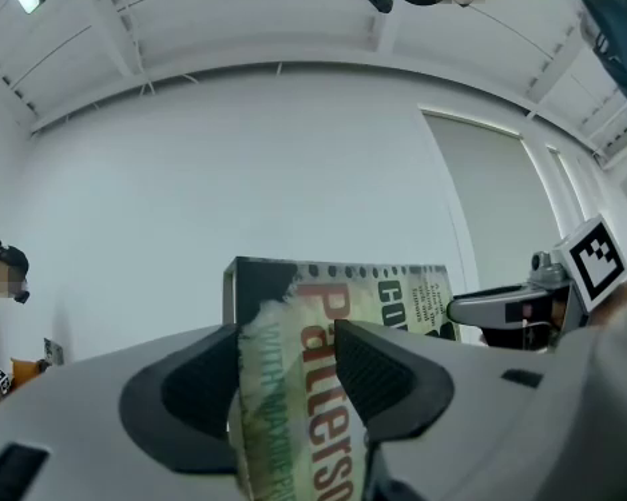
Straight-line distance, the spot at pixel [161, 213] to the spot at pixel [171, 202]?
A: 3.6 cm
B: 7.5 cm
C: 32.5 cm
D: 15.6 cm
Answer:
B
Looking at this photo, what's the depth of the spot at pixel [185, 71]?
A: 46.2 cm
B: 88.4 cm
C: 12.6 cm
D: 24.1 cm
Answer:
B
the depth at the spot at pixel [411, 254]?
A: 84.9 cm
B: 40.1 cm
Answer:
A
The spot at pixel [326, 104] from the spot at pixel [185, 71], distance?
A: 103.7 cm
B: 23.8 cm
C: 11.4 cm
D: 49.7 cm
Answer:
A
